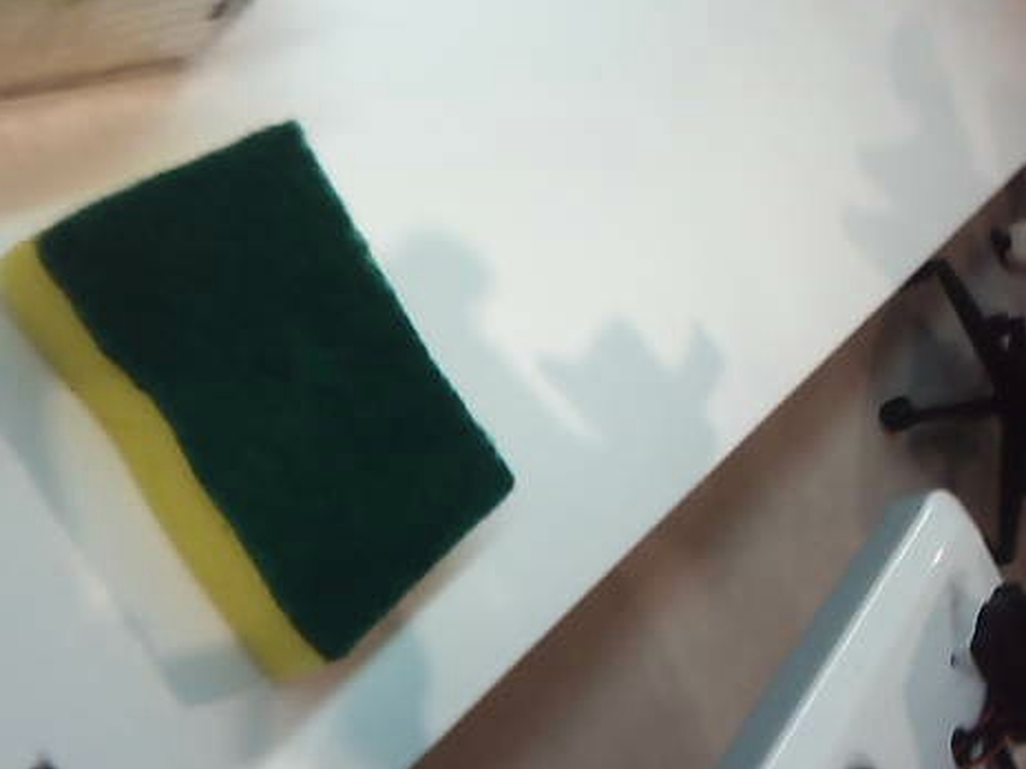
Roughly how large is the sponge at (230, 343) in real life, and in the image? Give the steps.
Real size ≈ 10.1 cm
Opposite edges: (134, 187), (393, 607)
Size in the image = √((393 - 134)² + (607 - 187)²) = 493 px
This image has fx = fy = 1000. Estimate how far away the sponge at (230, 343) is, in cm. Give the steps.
Distance = focal length · real size / size in the image = 1000 · 10.1 / 493 = 20.5 cm
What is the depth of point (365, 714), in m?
0.24
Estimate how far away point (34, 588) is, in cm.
19.7
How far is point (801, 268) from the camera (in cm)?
43.1
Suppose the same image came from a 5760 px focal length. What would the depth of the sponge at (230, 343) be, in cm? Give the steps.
Distance = focal length · real size / size in the image = 5760 · 10.1 / 493 = 118.0 cm
